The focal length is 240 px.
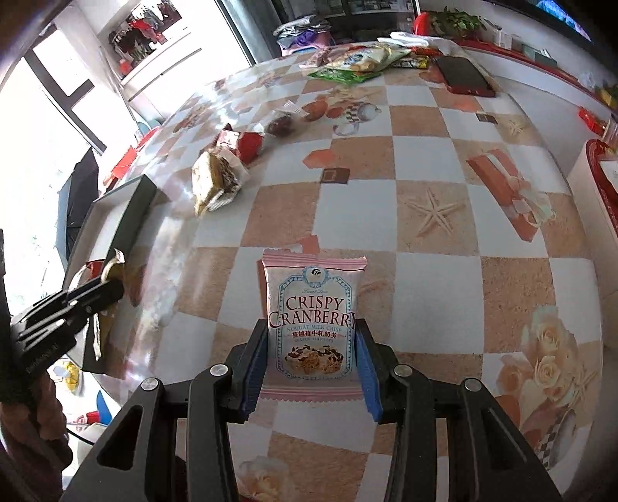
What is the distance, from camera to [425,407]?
2.15 inches

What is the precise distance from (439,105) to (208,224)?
29.7 cm

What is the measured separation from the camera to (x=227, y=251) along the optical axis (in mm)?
197

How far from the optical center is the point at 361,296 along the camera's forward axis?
0.149 m

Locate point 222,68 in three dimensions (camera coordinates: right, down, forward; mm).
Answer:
(-607, -1331, 1128)

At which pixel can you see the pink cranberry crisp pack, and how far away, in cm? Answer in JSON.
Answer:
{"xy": [313, 324], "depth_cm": 10.1}

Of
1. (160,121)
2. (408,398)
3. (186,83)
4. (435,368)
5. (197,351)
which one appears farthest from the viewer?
(160,121)

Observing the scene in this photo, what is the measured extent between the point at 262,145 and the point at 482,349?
283mm

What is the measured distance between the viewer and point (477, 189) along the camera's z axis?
0.153 m

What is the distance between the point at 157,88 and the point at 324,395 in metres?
2.412

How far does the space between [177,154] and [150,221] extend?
0.476 ft

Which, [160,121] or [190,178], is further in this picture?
[160,121]

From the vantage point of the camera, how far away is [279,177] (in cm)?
21.7

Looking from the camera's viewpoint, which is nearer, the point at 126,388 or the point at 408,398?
the point at 408,398

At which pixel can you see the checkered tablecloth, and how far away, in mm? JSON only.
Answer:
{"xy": [425, 216], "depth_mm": 158}

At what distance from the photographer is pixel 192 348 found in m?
0.168

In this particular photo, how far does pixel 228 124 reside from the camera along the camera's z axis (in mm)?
269

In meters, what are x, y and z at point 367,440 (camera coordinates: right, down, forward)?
(0.033, 0.104, 0.109)

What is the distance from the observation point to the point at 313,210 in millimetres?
188
